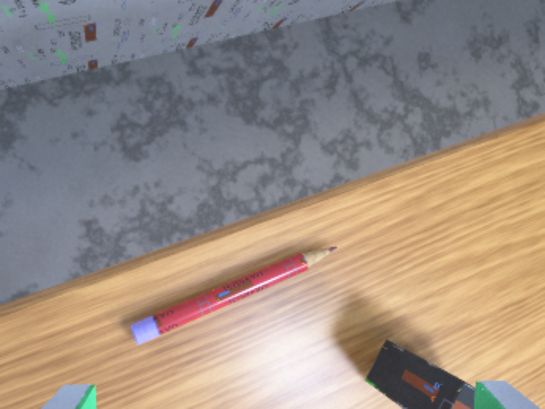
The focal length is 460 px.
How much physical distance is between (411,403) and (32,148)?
0.860 meters

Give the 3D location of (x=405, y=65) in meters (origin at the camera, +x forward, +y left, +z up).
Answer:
(1.195, -0.342, 0.359)

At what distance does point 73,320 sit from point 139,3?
20.87 inches

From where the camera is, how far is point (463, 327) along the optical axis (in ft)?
1.210

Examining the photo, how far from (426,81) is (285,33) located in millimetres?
404

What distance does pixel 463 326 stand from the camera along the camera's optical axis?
369 millimetres

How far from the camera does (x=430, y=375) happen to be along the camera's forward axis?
0.961ft

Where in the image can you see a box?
(429, 397)

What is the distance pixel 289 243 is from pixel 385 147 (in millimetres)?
926

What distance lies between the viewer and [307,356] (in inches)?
12.70

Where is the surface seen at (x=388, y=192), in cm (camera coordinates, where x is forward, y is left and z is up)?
(34.0, -8.4, 0.9)

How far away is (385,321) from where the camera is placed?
0.343 m

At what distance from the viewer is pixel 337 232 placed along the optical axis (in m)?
0.327

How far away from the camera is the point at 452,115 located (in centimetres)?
125.2

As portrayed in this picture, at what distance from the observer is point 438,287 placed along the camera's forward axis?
35.9 cm

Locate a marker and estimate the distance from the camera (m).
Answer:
(224, 294), 0.287 m
